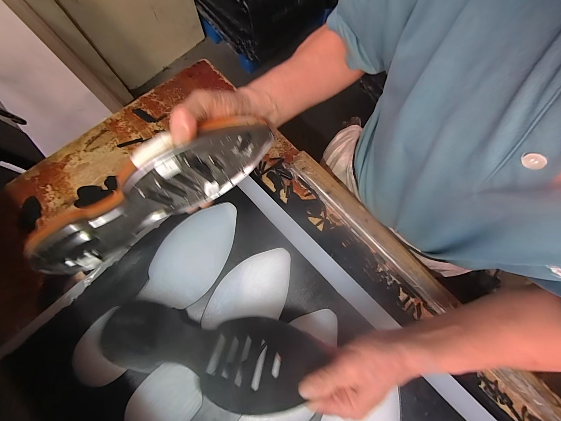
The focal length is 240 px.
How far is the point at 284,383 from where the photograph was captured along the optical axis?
267 millimetres

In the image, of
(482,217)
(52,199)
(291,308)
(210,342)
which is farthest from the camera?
(52,199)

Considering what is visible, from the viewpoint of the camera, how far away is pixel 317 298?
0.348 meters

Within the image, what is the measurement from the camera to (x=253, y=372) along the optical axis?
11.02 inches

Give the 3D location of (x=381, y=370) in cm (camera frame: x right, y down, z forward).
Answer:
(10.3, 16.3, 24.6)

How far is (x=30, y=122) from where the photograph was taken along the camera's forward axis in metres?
1.019

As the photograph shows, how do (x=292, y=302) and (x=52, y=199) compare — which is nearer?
(x=292, y=302)

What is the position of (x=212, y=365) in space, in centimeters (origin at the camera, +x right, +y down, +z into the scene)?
(-8.2, 18.7, 29.0)

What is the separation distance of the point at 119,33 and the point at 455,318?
1733 millimetres

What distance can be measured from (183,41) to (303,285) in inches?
67.56

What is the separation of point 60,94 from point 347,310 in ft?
4.717

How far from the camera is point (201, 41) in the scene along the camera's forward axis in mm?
1541

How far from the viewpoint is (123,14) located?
1191mm

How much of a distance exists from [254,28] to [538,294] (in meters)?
1.443

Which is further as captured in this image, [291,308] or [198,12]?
[198,12]

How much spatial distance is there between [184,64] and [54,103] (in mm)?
789

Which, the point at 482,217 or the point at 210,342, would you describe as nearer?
the point at 482,217

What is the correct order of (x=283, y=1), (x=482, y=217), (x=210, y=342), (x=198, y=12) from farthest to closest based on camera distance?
(x=198, y=12) > (x=283, y=1) > (x=210, y=342) > (x=482, y=217)

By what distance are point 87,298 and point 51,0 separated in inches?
51.17

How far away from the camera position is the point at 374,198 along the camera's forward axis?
0.367m

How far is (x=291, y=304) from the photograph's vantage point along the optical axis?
345mm

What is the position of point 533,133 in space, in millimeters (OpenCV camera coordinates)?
(155, -47, 148)

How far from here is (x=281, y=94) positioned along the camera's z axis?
30.6 centimetres
